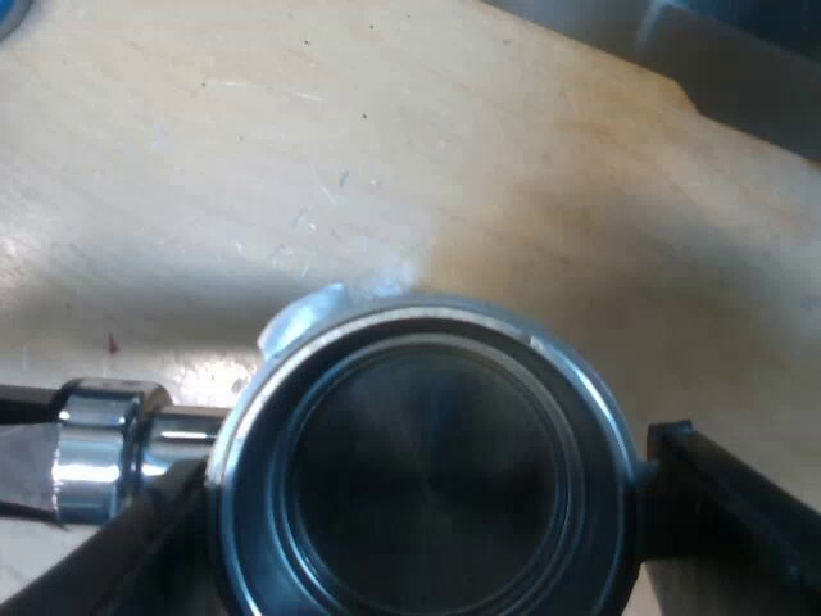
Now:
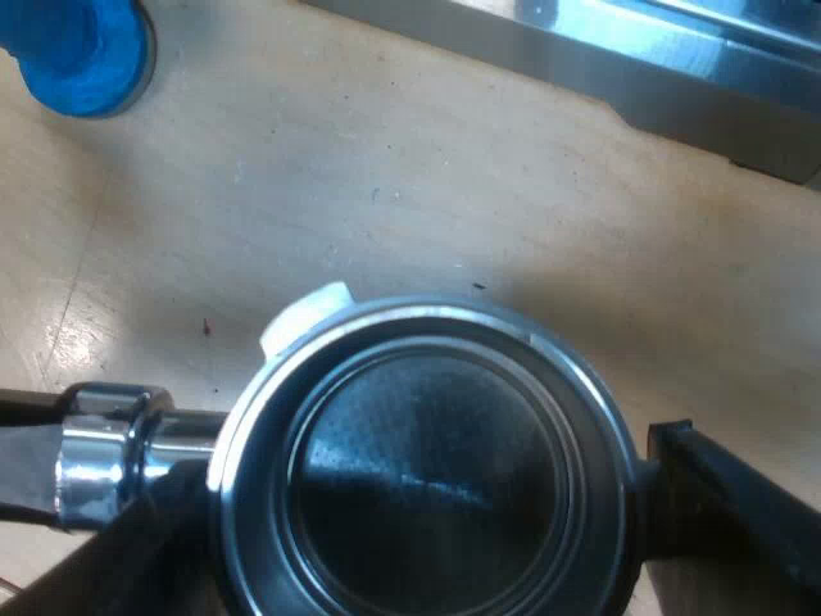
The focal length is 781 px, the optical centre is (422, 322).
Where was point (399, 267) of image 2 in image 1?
[373, 278]
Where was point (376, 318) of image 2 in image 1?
moved
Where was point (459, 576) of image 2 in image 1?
moved
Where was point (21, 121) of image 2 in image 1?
out of view
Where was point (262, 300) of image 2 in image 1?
[189, 313]
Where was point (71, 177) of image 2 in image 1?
out of view
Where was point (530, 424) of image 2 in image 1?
moved
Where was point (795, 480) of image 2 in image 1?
out of view
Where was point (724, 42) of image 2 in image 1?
out of view
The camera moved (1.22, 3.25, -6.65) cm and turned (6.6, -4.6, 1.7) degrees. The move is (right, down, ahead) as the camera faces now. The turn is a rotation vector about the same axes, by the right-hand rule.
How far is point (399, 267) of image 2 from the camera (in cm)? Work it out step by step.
Same point in image 1: (373, 278)
Lens distortion: small
Without the rotation = (373, 278) rotated by (-6.6, 4.6, -1.7) degrees = (436, 369)
Parallax in y = 369 - 267 = 102 px
Pixels from centre = 369 - 322 = 47 px
Depth = (focal length × move down - pixels from centre × move ahead) / parallax = (781 × 3.25 - 47 × (-6.65)) / 102 = (2538.25 - (-312.55)) / 102 = 2850.8 / 102 = 27.9 cm
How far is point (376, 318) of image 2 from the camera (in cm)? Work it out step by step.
Same point in image 1: it moved, so can't triangulate
Depth ≈ 10.8 cm
